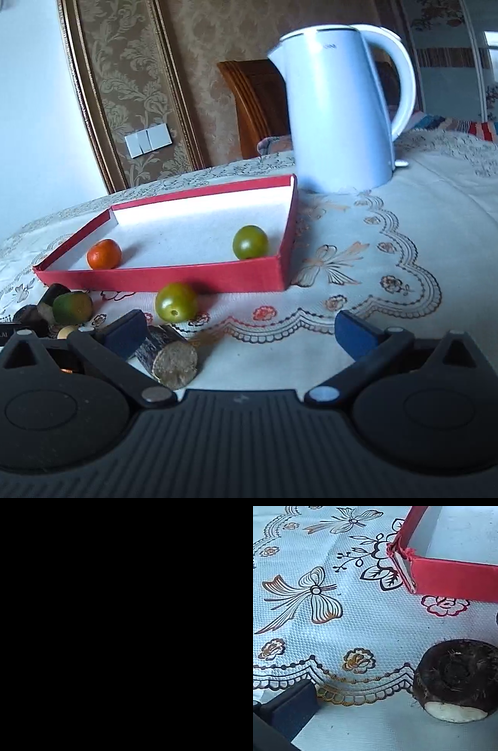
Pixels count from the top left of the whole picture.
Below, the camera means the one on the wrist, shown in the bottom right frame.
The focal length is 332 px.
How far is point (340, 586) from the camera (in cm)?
22.3
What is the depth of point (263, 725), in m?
0.080
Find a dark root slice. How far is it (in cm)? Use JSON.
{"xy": [459, 679], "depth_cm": 13.9}
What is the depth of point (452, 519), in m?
0.302
